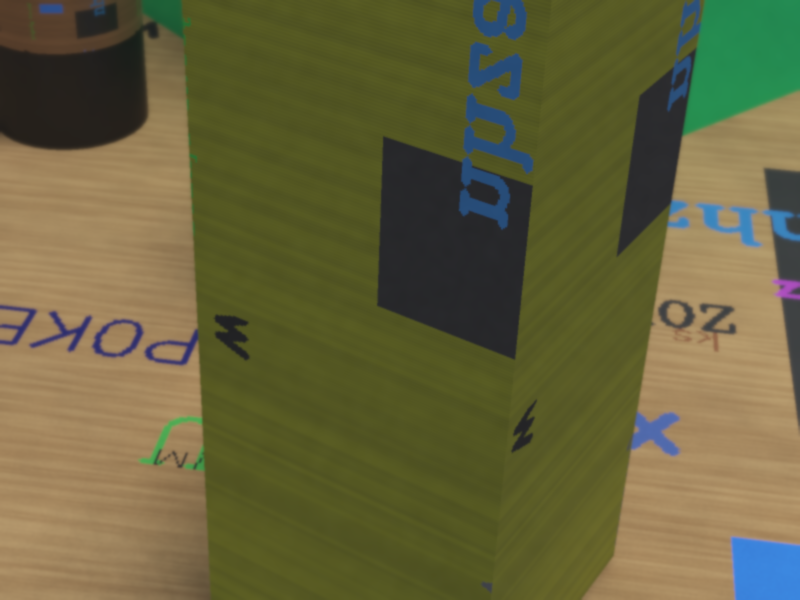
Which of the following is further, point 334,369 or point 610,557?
point 610,557

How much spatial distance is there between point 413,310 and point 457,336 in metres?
0.010

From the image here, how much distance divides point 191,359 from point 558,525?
15.8 centimetres

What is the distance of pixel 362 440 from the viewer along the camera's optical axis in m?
0.305

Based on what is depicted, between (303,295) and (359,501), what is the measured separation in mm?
50

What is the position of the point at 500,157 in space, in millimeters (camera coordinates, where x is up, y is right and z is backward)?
(25, 17, -252)

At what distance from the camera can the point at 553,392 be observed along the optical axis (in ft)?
0.973

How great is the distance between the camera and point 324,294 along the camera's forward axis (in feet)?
0.955

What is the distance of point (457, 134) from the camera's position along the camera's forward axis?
0.254 meters

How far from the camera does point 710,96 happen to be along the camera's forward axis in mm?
586

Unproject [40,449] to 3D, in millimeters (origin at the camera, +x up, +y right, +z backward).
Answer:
(-42, -101, -411)

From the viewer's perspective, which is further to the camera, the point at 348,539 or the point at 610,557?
the point at 610,557

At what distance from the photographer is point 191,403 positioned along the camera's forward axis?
43.1 cm

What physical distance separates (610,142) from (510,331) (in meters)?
0.042

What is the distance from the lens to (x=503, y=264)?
26.2 centimetres

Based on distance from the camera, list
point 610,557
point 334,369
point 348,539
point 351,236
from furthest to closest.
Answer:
point 610,557, point 348,539, point 334,369, point 351,236

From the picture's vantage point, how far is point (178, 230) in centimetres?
51.2

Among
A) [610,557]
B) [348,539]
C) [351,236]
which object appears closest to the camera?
[351,236]

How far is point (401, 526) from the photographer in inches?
12.25

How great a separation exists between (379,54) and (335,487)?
0.343 feet

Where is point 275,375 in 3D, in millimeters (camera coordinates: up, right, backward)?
(-16, -27, -311)

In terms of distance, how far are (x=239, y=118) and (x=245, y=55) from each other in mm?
14
